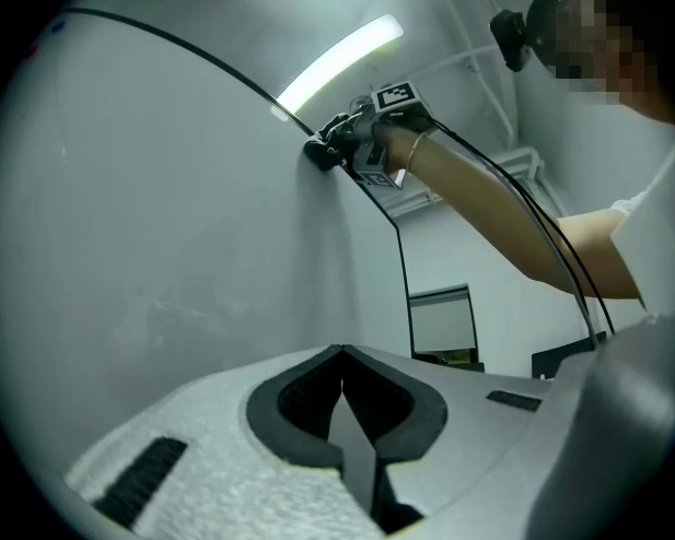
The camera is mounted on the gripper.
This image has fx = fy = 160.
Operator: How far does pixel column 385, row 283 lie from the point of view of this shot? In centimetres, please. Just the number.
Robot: 37.0
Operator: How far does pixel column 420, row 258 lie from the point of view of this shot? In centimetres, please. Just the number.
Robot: 186.6
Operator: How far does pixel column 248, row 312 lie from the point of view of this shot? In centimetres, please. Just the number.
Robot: 13.0
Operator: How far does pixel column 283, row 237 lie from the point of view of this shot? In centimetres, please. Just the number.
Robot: 17.8
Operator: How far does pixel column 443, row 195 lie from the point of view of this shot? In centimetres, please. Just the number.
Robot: 18.9
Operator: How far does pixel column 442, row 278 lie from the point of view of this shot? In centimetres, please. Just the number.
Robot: 164.6
